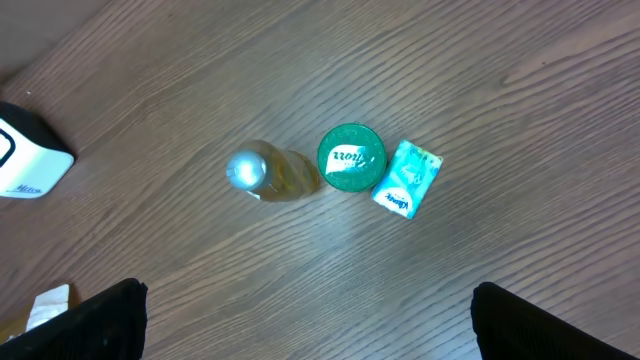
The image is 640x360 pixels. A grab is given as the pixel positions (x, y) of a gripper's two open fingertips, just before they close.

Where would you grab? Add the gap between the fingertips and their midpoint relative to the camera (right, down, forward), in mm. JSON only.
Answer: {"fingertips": [[345, 200], [365, 119]], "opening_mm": 83, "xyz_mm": [38, -19, 326]}

